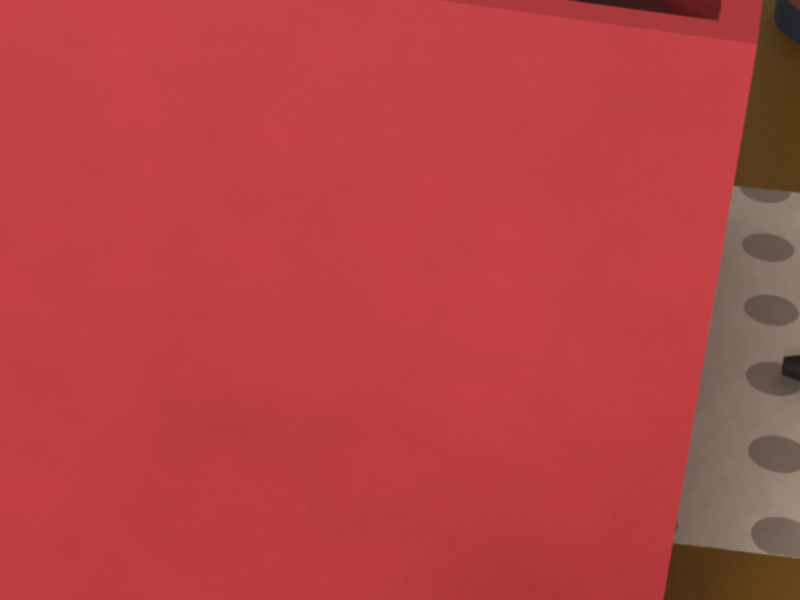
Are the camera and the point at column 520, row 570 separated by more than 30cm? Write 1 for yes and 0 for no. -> 1
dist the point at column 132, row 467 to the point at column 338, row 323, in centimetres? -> 7.0
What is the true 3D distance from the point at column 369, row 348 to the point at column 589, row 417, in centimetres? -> 5.2
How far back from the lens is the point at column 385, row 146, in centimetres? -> 45.5
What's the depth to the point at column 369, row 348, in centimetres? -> 48.5
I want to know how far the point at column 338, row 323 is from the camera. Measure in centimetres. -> 48.3
